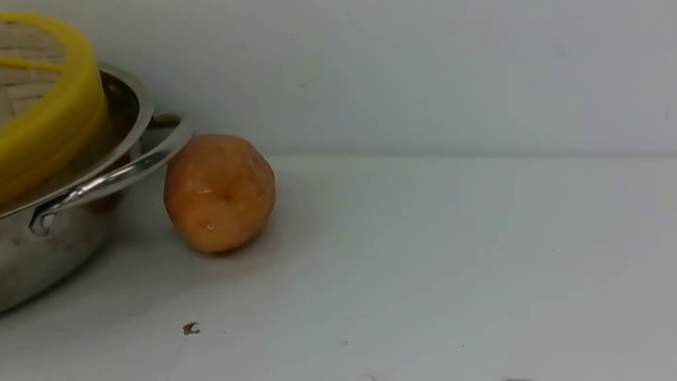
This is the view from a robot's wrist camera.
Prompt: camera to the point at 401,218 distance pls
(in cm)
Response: 52.8 cm

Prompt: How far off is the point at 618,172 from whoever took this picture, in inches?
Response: 22.3 in

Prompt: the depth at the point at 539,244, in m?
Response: 0.487 m

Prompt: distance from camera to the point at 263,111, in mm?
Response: 624 mm

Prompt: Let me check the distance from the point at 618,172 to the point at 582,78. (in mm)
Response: 67 mm

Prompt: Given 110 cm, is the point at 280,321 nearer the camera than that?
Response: yes

